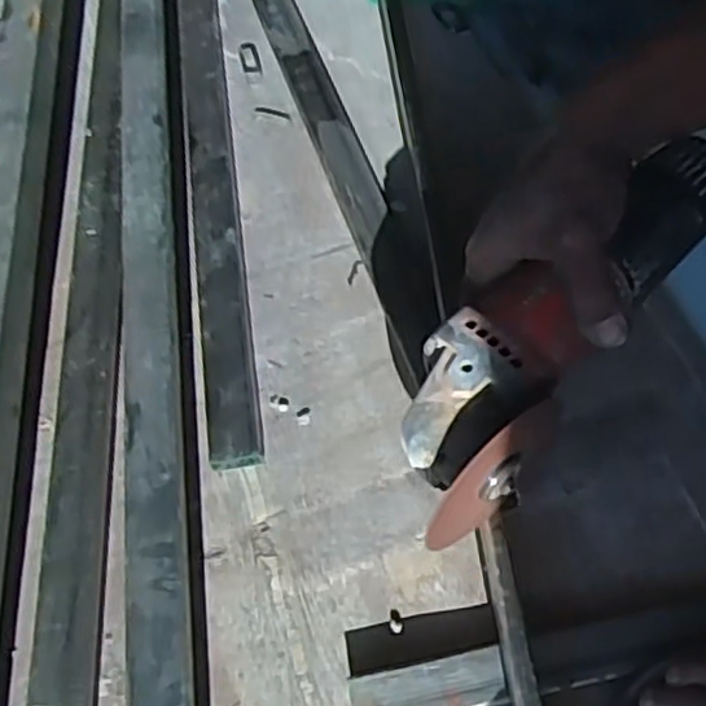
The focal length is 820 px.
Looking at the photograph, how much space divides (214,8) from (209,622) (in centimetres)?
56.8

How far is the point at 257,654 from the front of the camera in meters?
0.48

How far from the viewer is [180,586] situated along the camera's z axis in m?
0.47

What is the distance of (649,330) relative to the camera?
0.55 m

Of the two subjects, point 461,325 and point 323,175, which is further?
point 323,175

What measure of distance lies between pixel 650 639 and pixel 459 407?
182 millimetres

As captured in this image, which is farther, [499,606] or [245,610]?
[245,610]

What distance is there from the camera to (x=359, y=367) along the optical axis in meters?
0.58

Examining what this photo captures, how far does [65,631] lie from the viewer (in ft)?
1.58

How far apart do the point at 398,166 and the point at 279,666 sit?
16.06 inches

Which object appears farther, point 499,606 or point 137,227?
point 137,227

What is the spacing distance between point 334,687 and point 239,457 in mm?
161

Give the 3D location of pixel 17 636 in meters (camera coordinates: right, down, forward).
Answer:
(-0.203, 0.174, 0.507)

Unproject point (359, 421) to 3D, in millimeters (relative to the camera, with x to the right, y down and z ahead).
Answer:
(5, 47, 559)

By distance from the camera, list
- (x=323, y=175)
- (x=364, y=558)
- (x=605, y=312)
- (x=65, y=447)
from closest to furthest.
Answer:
(x=605, y=312) < (x=364, y=558) < (x=65, y=447) < (x=323, y=175)

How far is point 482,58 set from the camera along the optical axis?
757 millimetres

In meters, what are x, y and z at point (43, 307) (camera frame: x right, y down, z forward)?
(-0.215, -0.029, 0.610)

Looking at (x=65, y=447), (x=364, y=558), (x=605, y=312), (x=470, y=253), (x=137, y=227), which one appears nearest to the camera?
(x=605, y=312)

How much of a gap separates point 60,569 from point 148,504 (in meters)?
0.07

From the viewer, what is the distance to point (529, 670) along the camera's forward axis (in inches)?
16.06

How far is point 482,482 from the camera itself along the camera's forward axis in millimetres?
405

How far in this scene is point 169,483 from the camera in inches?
19.88

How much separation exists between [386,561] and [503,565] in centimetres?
8.9
